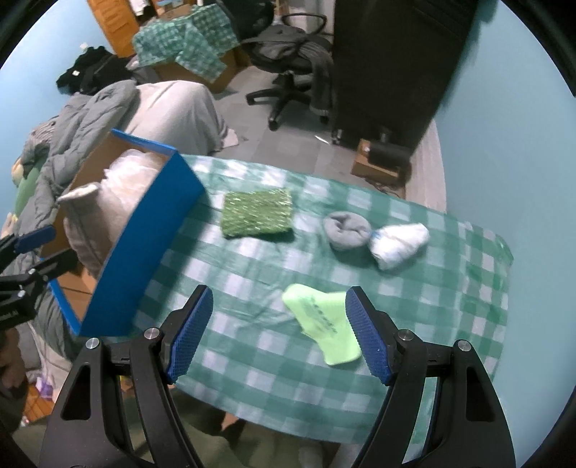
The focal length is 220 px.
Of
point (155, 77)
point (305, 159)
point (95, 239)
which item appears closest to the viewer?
point (95, 239)

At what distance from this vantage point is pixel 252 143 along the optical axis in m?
1.289

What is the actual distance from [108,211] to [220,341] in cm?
24.2

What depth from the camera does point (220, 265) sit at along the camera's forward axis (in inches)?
12.57

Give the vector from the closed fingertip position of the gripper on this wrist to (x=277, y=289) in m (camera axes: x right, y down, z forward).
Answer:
(-0.003, 0.041, 0.170)

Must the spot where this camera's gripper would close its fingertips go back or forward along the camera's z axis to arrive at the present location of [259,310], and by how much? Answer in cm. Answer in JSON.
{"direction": "forward", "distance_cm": 16.3}

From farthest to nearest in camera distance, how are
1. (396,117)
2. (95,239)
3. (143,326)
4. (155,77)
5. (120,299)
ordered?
(155,77) → (396,117) → (143,326) → (120,299) → (95,239)

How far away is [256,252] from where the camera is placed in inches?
12.60

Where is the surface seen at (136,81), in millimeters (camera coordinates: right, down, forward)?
(-1318, -1412, 1377)

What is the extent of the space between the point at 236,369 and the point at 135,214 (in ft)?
0.819

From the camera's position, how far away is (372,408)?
0.223 meters

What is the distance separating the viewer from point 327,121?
1.284 m

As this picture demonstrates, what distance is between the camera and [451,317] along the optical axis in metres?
0.250

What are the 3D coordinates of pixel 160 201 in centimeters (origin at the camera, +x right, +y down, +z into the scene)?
(-16.5, -4.5, 27.8)

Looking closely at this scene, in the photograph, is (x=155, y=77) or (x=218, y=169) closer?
(x=218, y=169)

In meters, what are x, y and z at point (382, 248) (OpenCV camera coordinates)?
(0.135, 0.019, 0.266)

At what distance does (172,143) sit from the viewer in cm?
92.6

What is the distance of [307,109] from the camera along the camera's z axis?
135.0 cm

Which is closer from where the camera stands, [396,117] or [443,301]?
[443,301]

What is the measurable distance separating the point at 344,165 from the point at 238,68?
142.8 cm

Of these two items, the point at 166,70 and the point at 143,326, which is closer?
the point at 143,326

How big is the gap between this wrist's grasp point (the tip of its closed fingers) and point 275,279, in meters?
0.178

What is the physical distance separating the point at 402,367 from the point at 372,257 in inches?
10.23

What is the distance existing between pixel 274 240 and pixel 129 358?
0.270 m

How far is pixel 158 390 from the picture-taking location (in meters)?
0.048

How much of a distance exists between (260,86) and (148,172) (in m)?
1.635

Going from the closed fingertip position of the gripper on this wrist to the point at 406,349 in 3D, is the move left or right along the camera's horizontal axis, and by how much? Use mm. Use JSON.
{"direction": "right", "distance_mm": 47}
